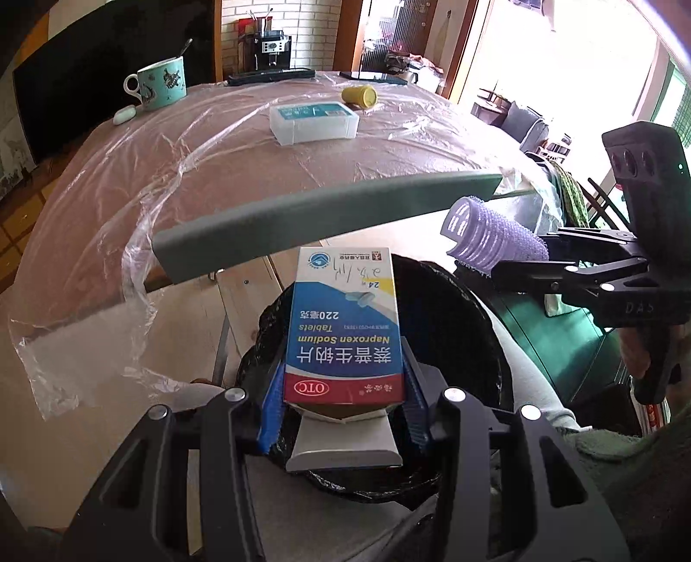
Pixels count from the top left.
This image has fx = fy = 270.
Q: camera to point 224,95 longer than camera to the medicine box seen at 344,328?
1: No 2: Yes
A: 2
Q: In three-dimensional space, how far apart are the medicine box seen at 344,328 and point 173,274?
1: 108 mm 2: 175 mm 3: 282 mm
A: 1
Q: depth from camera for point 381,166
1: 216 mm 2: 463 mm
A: 1
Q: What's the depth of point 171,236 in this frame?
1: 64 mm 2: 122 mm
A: 2
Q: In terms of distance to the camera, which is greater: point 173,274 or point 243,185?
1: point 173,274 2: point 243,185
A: 2
